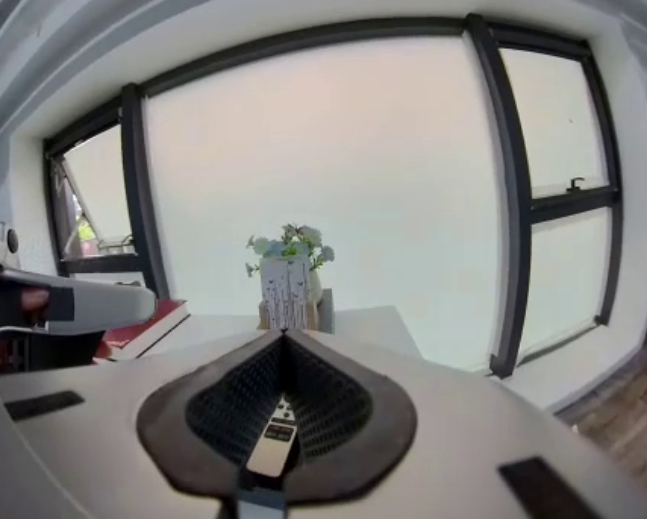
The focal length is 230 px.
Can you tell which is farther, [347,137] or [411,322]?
[411,322]

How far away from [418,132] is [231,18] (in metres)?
0.860

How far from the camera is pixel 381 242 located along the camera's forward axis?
3.091 feet

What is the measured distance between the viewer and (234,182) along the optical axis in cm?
88.5

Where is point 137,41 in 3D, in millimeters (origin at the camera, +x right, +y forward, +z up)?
(-663, 425, 781)

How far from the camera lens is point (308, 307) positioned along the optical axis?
1.323ft

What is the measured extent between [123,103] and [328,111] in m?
1.005

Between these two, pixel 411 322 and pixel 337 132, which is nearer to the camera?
pixel 337 132

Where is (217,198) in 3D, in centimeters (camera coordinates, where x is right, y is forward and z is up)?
(-46.3, 90.2, 26.2)

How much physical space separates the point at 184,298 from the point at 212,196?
545mm

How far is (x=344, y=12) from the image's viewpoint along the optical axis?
1.940 ft

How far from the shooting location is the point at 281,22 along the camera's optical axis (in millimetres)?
586

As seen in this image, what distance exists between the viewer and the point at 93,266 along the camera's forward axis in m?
0.948

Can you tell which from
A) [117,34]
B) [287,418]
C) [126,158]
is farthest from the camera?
[126,158]

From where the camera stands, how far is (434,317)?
103.0 centimetres

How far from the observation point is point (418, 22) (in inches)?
25.24

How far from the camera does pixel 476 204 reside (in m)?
0.897

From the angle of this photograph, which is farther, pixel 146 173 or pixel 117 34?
pixel 146 173

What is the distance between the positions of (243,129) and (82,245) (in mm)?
1482

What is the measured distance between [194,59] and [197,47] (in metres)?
0.093

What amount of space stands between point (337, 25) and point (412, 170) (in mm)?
691

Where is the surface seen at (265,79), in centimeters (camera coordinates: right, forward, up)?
(-22.6, 76.8, 76.4)

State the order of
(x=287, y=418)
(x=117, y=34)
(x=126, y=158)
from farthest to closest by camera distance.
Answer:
(x=126, y=158) → (x=117, y=34) → (x=287, y=418)
